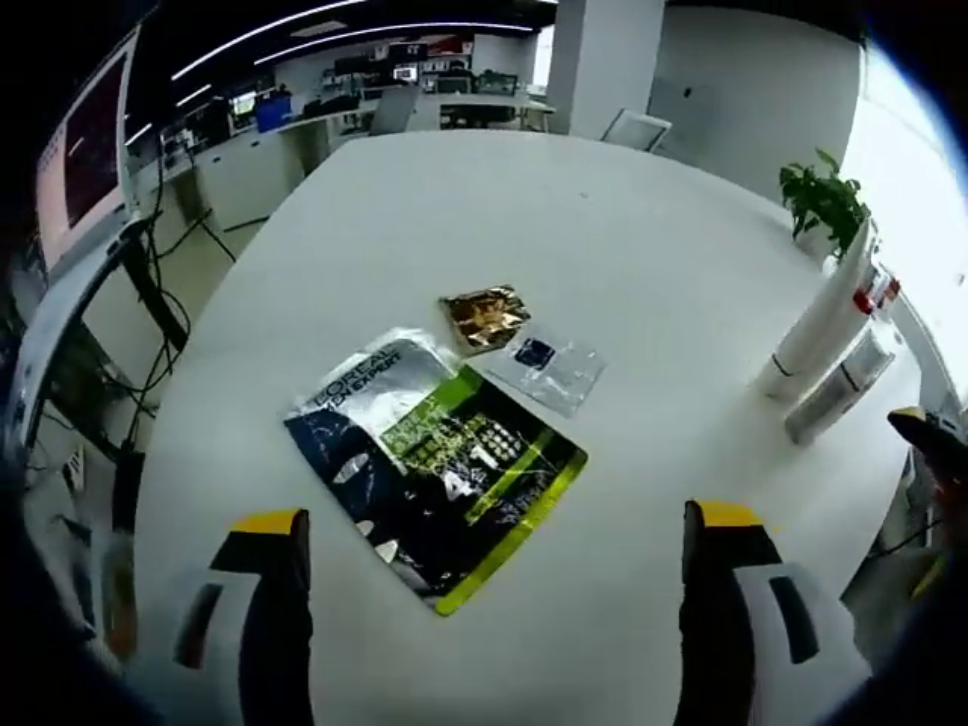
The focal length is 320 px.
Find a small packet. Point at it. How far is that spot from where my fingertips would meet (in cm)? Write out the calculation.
Where the fingertips would meet: at (485, 485), depth ≈ 12.4 cm
Small packet: at (549, 366), depth ≈ 21.6 cm
Ahead = object depth - fingertip depth = 21.6 - 12.4 = 9.2 cm
Right of the fingertips ≈ 4.2 cm
Down from the fingertips ≈ -4.7 cm
Distance = √(ahead² + right² + down²) = √(9.2² + 4.2² + (-4.7)²) = 11.2 cm
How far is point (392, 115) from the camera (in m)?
1.397
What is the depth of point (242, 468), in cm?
15.0
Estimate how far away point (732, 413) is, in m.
0.198
